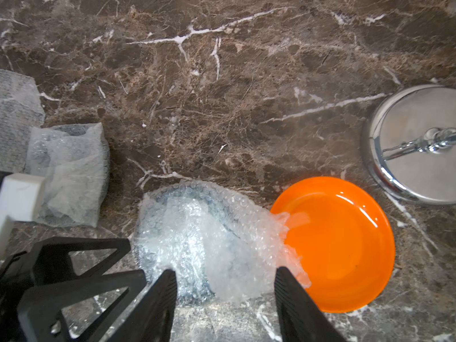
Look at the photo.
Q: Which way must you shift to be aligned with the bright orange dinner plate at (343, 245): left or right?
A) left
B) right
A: B
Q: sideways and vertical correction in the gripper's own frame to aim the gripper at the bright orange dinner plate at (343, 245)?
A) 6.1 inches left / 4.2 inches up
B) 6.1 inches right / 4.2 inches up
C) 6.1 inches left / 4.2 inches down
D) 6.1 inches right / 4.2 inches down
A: D
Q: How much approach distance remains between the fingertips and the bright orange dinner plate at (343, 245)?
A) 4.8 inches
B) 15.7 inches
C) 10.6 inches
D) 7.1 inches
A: A
